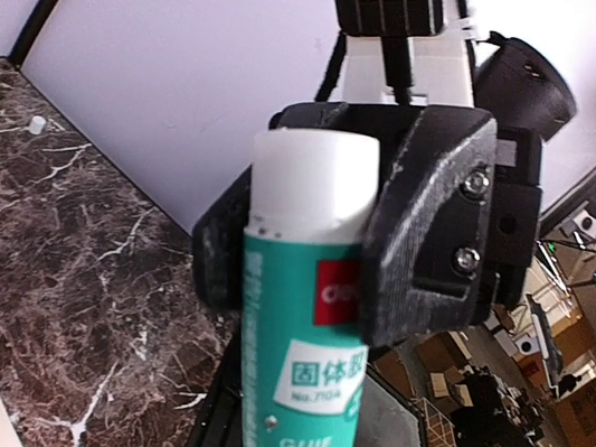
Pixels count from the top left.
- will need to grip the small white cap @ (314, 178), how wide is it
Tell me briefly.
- I'd put it at 0.8 inches.
